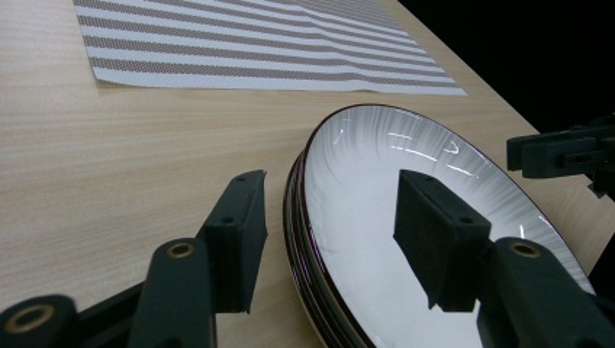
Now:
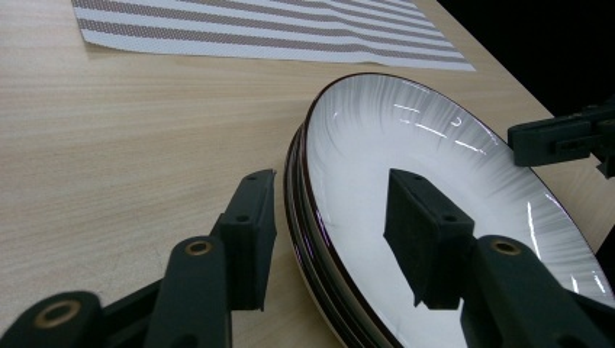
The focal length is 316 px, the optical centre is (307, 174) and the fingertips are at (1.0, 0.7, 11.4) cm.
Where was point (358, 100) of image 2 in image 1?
[355, 129]
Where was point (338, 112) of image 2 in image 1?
[336, 141]
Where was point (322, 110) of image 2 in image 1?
[321, 140]
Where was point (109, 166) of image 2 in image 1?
[118, 196]
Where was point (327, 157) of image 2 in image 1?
[324, 185]
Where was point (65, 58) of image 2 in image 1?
[78, 95]
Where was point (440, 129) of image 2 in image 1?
[434, 155]
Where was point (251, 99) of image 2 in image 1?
[252, 129]
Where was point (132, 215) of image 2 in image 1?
[139, 244]
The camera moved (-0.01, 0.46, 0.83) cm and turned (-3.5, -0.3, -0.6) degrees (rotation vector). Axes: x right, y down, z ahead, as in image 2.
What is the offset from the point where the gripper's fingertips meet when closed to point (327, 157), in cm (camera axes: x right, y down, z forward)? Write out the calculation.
In image 1: (324, 185)
Lens distortion: small
With the camera's turn undone = (324, 185) rotated by (3.5, 0.3, 0.6) degrees = (326, 166)
Disparity in y = 166 − 157 = 9 px, too small to triangulate
Depth by eye ≈ 16.6 cm
Right of the camera = (x − centre x) × depth / focal length = (327 − 307) × 16.6 / 316 = 1.1 cm
Down from the camera = (y − centre y) × depth / focal length = (157 − 174) × 16.6 / 316 = -0.9 cm
Offset = (right, down, depth) − fingertips = (1.1, -0.9, 16.6) − (1.0, 0.7, 11.4) = (0.1, -1.6, 5.2) cm
Between the fingers? no
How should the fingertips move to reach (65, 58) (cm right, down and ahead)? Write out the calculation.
In image 1: (78, 95)
Lens distortion: small
With the camera's turn undone = (78, 95) rotated by (3.5, 0.3, 0.6) degrees = (77, 72)
Disparity in y = 72 − 58 = 14 px
Pixels from centre = 72 − 174 = -102 px
Depth = (focal length × move down − pixels from centre × move ahead) / disparity = (316 × 0.46 − (-102) × 0.83) / 14 = (145.36 − (-84.66)) / 14 = 230.02 / 14 = 16.4 cm
Right of the camera ≈ -12.7 cm
Down from the camera ≈ -6.1 cm
Offset = (right, down, depth) − fingertips = (-12.7, -6.1, 16.4) − (1.0, 0.7, 11.4) = (-13.7, -6.8, 5.0) cm
Between the fingers? no
